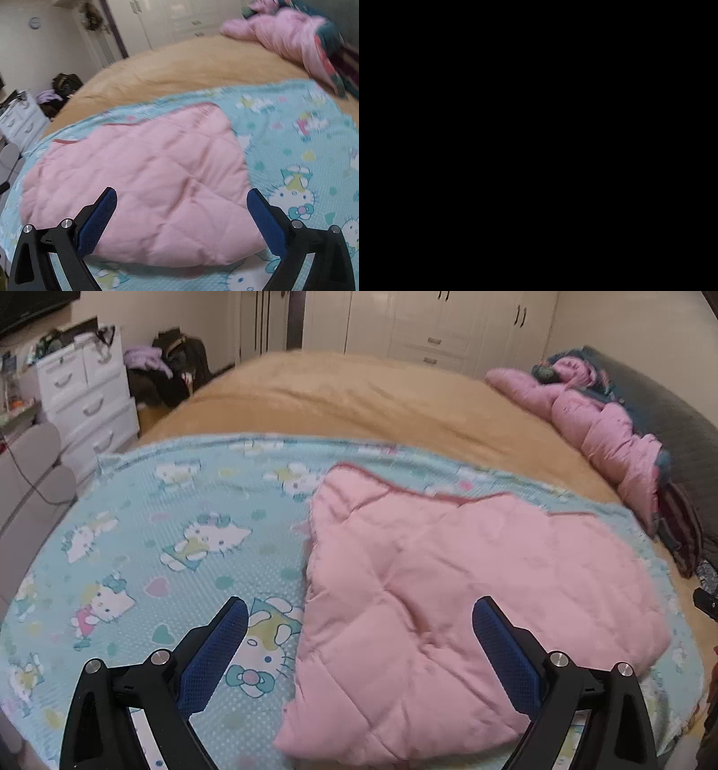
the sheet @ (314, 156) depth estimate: 24.6 cm
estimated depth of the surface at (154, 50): 138.0 cm
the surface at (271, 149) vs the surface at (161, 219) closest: the surface at (161, 219)
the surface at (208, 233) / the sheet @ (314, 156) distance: 27.4 cm
